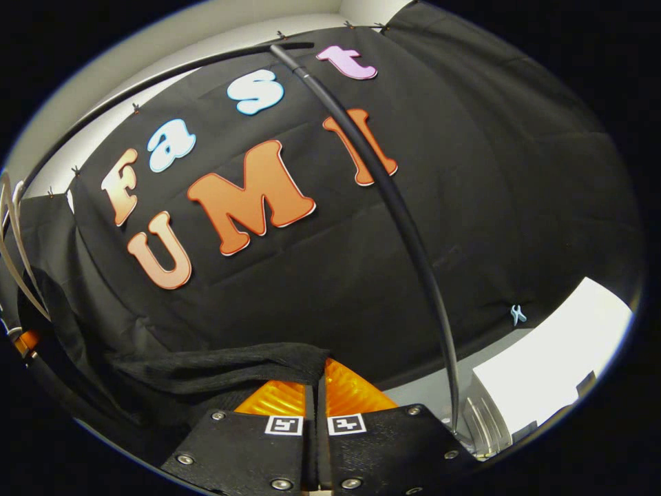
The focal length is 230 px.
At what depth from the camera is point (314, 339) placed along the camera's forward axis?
83.1 cm

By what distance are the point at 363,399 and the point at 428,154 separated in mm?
870

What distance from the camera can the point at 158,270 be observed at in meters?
0.711

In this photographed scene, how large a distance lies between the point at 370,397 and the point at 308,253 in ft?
2.208

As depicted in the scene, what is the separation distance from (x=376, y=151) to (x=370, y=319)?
0.717 meters

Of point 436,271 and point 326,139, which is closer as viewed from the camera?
point 326,139

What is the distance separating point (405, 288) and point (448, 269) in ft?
0.697

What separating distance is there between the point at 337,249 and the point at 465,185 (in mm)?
615

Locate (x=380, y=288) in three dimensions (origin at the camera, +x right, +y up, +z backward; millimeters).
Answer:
(191, -171, -806)

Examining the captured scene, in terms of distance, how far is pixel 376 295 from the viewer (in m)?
0.811

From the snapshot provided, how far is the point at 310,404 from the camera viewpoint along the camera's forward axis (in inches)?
3.10

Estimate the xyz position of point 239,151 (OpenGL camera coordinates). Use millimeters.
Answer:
(-303, 382, -641)

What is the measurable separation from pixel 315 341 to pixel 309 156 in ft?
2.630

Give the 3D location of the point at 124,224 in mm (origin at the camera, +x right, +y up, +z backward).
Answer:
(-895, 130, -635)

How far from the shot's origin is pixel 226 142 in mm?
628

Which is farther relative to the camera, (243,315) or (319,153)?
(243,315)

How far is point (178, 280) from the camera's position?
2.377 feet

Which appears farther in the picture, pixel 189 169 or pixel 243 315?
pixel 243 315

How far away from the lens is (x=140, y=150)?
0.579 m

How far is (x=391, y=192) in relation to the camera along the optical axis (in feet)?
0.663

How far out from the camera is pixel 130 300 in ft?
2.334
